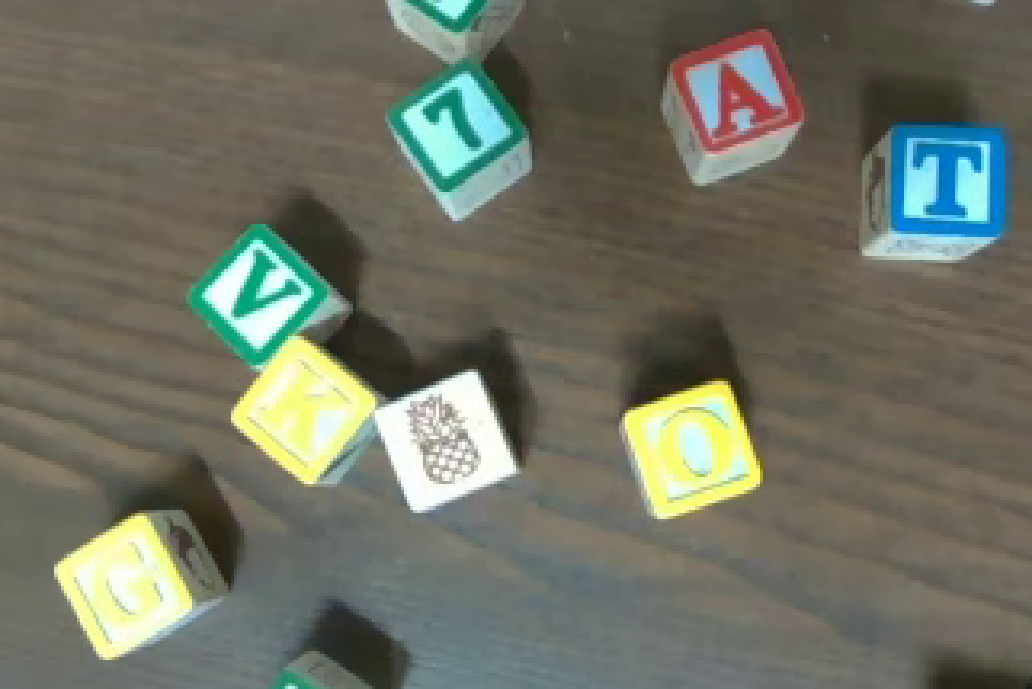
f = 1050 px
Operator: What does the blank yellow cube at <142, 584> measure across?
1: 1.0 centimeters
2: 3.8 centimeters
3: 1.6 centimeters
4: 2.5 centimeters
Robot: 2
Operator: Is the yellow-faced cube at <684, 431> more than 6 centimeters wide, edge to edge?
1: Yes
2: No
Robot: 2
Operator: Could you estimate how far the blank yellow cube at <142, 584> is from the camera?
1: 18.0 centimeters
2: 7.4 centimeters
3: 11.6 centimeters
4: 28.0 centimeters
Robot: 4
